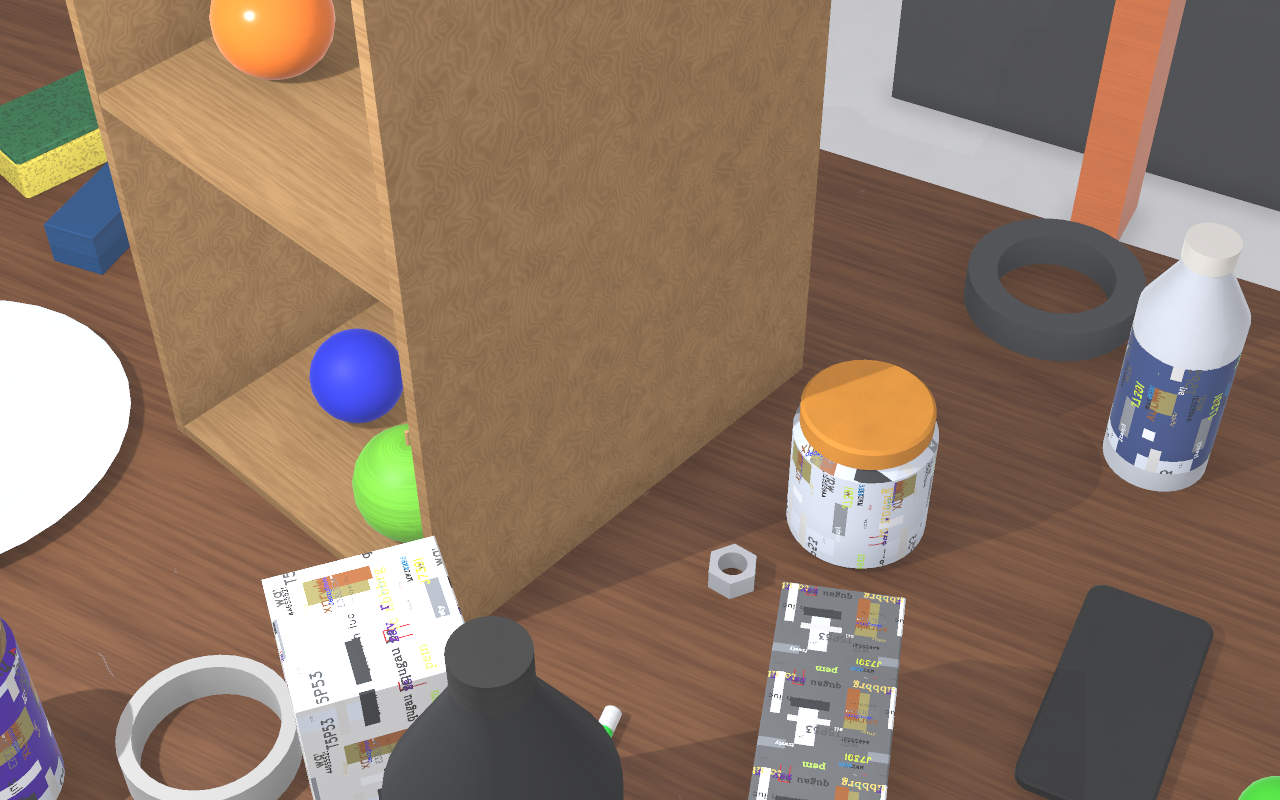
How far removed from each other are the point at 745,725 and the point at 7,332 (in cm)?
54.5

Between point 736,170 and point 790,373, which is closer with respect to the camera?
point 736,170

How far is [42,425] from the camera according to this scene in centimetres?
112.0

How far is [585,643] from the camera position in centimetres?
100.5

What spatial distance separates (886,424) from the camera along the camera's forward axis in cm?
98.7

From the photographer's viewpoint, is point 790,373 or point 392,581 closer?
point 392,581

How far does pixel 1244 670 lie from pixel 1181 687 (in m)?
0.04

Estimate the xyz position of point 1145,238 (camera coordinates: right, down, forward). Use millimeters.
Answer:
(737, -235, 2676)

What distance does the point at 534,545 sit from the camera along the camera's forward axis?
101.8 centimetres

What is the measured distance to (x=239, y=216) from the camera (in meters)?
1.06

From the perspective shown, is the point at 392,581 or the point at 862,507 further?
the point at 862,507

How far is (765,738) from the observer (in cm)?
83.9

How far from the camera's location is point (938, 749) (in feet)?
3.13

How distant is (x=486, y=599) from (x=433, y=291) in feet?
0.77

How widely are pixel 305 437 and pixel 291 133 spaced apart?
246 millimetres

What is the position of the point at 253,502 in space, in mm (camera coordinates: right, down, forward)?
(-227, 60, 1079)

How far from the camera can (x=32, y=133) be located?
127.6 centimetres
